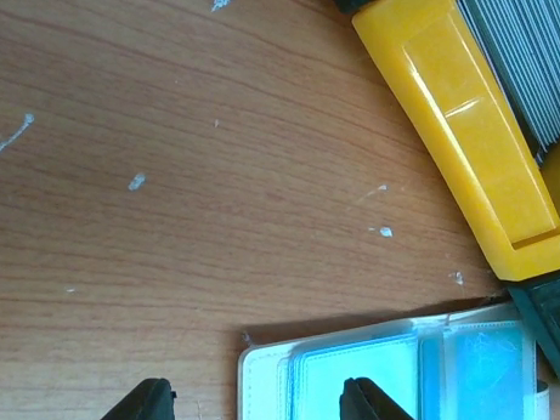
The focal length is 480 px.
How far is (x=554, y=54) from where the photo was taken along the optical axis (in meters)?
0.224

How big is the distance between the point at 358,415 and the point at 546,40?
206 millimetres

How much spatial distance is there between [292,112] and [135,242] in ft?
0.243

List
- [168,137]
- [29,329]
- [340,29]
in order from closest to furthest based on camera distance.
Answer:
[29,329]
[168,137]
[340,29]

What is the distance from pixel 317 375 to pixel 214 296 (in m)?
0.047

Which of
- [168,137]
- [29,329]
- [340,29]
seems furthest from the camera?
[340,29]

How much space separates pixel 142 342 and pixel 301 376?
5.7 centimetres

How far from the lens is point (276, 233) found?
0.173 meters

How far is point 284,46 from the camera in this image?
0.177 m

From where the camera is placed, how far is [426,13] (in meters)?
0.154

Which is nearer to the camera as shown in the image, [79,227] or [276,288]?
[79,227]

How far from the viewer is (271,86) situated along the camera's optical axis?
174 millimetres

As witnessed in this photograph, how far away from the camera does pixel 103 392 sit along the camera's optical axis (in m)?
0.141

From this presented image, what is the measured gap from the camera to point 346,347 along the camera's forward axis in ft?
0.570

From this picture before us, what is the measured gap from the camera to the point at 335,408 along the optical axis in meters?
0.175

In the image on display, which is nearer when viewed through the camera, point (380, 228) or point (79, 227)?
point (79, 227)

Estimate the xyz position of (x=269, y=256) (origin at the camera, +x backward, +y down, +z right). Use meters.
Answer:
(-0.171, 0.017, -0.004)

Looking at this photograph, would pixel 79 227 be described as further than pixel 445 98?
No

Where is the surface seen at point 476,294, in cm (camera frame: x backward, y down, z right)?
(-22.6, 4.0, 9.2)

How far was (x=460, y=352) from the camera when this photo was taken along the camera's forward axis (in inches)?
8.12

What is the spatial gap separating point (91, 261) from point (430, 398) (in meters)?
0.146

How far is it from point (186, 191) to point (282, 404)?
0.084 m

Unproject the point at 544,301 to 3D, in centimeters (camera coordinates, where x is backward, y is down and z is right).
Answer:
(-20.3, 3.9, 11.0)
